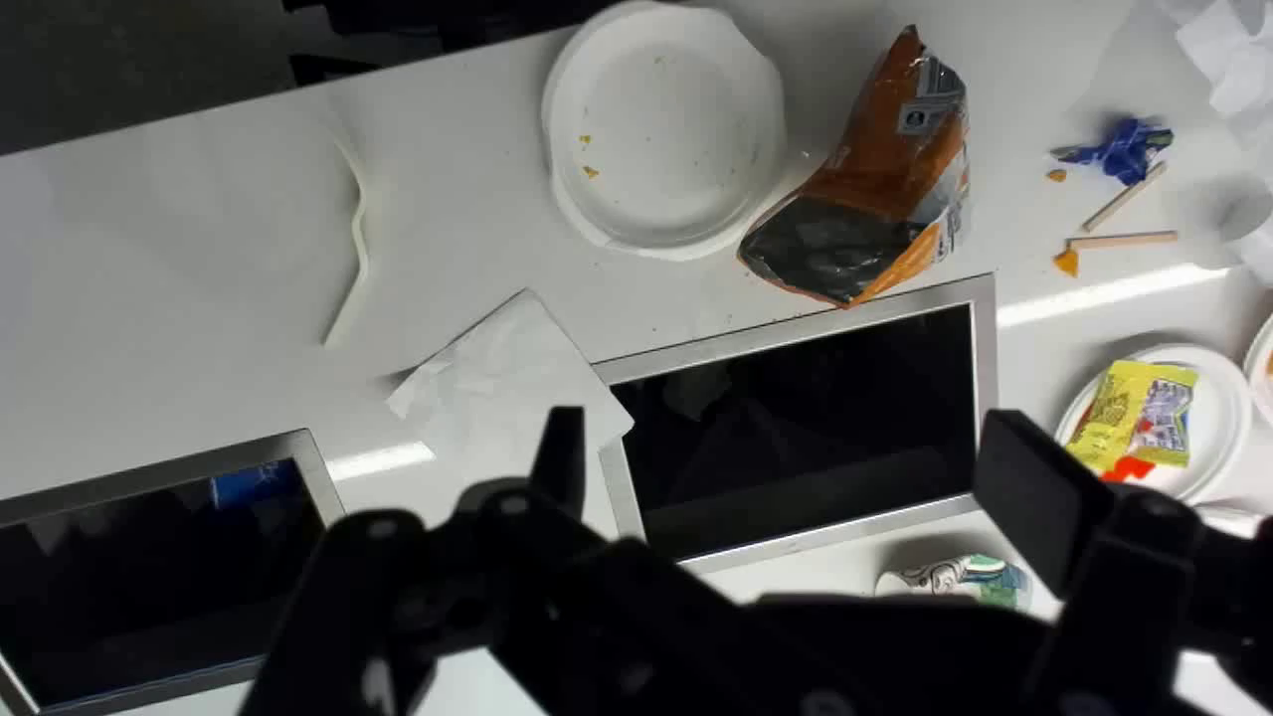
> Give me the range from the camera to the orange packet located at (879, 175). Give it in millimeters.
353 millimeters.
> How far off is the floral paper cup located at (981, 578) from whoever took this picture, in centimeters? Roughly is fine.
54 centimeters.
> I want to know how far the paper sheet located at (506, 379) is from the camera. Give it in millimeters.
486 millimeters.
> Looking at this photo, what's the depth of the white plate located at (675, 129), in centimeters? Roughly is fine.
44 centimeters.
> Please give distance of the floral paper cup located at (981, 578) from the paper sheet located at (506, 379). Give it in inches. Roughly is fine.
15 inches.
